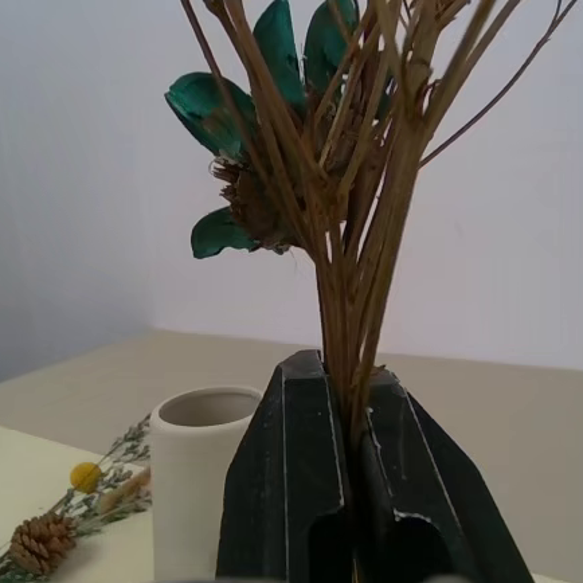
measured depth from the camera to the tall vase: 9.2 in
